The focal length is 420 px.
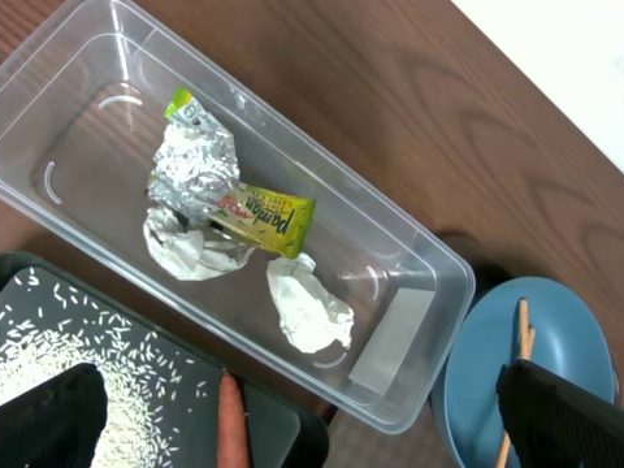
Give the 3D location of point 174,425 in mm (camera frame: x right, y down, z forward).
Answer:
(-104, 145, 314)

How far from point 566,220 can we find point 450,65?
221mm

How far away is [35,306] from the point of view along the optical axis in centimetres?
28.8

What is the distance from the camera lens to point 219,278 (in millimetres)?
336

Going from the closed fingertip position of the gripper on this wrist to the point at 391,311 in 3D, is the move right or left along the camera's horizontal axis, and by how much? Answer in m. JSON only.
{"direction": "right", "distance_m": 0.073}

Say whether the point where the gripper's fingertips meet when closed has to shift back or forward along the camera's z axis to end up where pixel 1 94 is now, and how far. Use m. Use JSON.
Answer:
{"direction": "forward", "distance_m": 0.118}

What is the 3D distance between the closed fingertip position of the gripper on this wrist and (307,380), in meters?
0.196

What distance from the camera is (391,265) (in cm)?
37.7

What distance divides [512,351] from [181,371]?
32.6 cm

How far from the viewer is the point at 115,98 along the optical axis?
323mm

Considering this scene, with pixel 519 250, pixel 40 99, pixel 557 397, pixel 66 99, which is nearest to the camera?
pixel 557 397

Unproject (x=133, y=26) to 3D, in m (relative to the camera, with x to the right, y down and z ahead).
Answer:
(-0.110, -0.127, 0.254)

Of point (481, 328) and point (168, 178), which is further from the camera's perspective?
point (481, 328)

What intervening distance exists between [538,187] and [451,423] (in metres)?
0.273

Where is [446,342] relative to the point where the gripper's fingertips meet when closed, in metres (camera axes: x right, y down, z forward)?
(0.098, 0.042, 0.203)

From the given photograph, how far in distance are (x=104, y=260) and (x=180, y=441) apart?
16.1cm

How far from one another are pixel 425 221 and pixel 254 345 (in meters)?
0.223

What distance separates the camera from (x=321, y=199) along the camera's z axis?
0.337 metres

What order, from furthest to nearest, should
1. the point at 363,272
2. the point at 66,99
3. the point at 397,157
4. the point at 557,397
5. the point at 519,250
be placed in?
the point at 519,250
the point at 397,157
the point at 363,272
the point at 66,99
the point at 557,397

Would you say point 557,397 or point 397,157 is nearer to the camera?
point 557,397

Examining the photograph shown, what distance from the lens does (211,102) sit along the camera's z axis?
0.287 metres

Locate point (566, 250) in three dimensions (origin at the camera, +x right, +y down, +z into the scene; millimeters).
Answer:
(288, 19, 486)

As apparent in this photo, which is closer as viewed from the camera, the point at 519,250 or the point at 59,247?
the point at 59,247

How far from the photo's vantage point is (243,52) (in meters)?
0.367

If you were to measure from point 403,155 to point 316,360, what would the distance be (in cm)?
21.2

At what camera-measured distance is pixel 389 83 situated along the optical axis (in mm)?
420

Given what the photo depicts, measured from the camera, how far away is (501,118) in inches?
18.50
